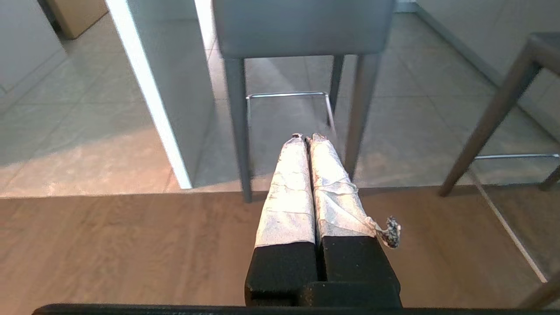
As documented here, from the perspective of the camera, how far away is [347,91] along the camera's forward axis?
1.514 meters

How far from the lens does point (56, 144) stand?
1.221 metres

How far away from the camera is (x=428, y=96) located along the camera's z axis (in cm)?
146.6

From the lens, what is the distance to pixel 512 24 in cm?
135.5

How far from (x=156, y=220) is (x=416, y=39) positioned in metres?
1.990

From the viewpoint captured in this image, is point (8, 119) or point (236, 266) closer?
point (236, 266)

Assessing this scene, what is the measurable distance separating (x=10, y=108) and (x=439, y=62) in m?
2.387

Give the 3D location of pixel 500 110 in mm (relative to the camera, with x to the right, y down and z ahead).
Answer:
(583, -135, 743)

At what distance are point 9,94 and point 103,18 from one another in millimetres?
1210

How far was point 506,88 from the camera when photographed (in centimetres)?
71.1

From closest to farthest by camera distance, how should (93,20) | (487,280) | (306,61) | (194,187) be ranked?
(487,280)
(194,187)
(306,61)
(93,20)

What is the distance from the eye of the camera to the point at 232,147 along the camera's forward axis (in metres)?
1.200

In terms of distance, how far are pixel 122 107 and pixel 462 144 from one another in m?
1.604

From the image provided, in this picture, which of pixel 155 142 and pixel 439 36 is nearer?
pixel 155 142

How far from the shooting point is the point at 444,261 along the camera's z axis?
0.852m

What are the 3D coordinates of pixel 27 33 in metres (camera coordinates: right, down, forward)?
(-1.384, -0.699, 1.528)

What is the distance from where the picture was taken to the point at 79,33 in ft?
6.752

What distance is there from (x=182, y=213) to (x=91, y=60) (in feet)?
4.775

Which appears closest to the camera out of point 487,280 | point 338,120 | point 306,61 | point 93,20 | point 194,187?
point 487,280

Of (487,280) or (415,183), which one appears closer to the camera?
(487,280)

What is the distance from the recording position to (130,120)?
1.342 metres

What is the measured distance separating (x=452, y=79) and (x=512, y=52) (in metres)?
0.284

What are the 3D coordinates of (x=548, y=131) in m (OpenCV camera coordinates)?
(1.172, -0.134, 1.227)
